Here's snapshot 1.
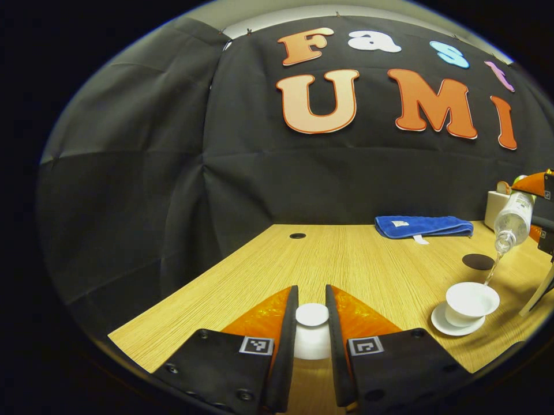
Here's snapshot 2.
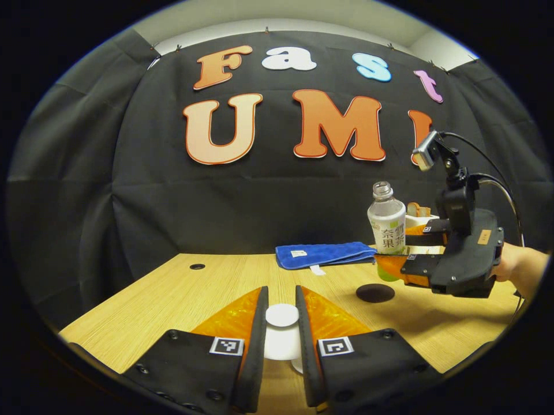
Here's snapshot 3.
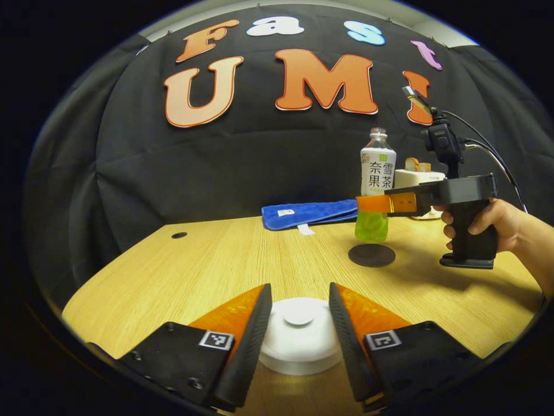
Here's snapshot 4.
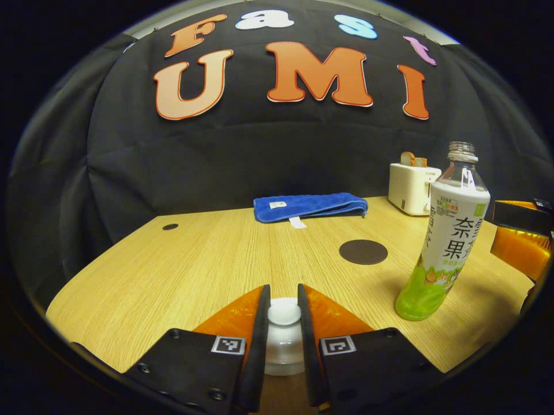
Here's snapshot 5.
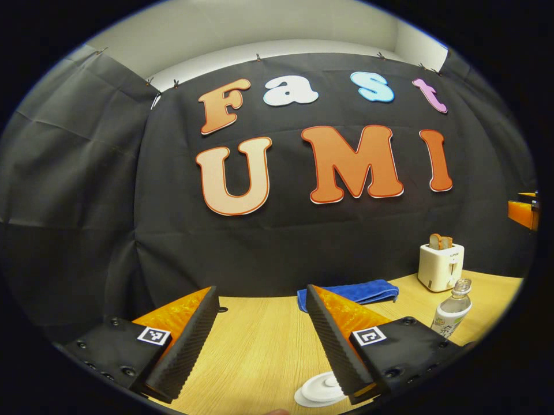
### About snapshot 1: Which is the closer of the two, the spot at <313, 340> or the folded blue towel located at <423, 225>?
spot at <313, 340>

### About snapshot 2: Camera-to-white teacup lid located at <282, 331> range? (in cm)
8.9

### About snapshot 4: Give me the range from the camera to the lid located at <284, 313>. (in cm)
10.4

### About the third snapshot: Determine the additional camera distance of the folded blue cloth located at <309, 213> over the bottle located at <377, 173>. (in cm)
32.0

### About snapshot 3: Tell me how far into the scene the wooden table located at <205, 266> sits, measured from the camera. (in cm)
35.0

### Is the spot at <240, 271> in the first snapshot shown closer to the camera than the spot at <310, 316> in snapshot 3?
No.

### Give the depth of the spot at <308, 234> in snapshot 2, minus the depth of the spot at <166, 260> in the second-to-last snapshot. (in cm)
35.1

